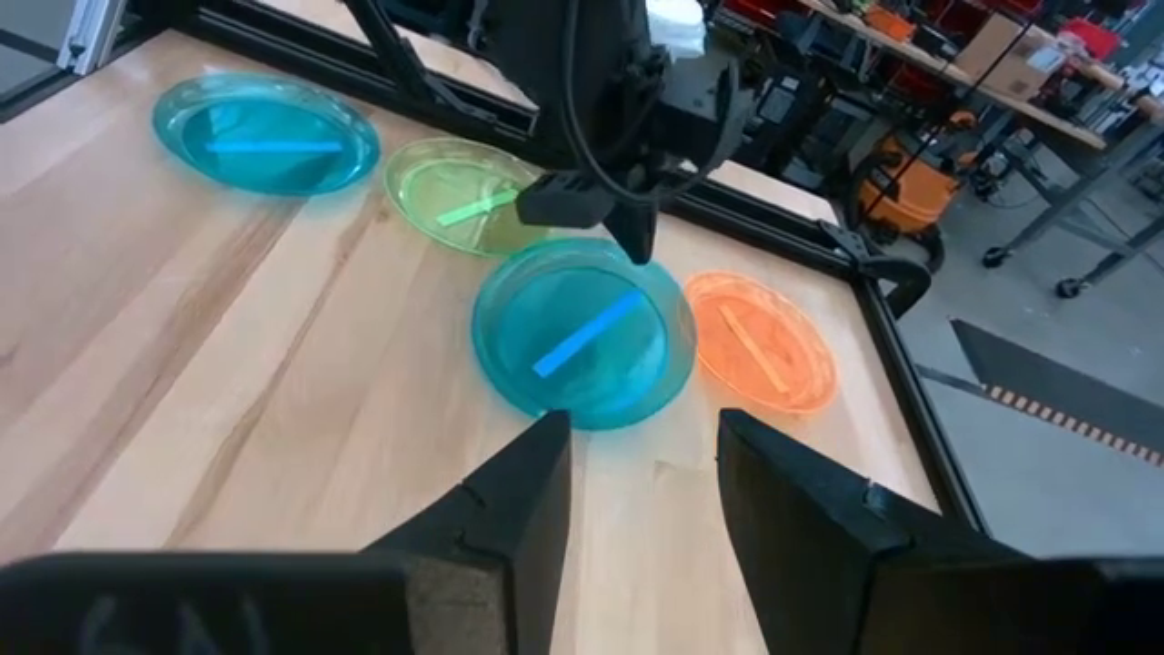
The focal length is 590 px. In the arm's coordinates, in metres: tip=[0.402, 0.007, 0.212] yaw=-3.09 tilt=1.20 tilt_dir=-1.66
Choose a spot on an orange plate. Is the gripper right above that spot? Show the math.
Orange plate: at (766, 353)
Going straight down, the gripper lands: below the image
Gap right in the image ≈ 0.235 m
Gap up in the image ≈ 0.297 m
Image right, in the arm's axes = (cos(yaw), sin(yaw)) = (cos(-3.09), sin(-3.09)) = (-0.999, -0.052)
Image up, in the arm's axes = (-sin(yaw), cos(yaw)) = (0.052, -0.999)
Move = gap right × image right + gap up × image up = 0.235 × (-0.999, -0.052) + 0.297 × (0.052, -0.999) = (-0.219, -0.309) m
Target = tip + move = (0.402, 0.007) + (-0.219, -0.309) = (0.183, -0.302) m
Distance to move = √((-0.219)² + (-0.309)²) = 0.379 m
Lined up (within 0.02 m)? 0.379 ≥ 0.02, so no
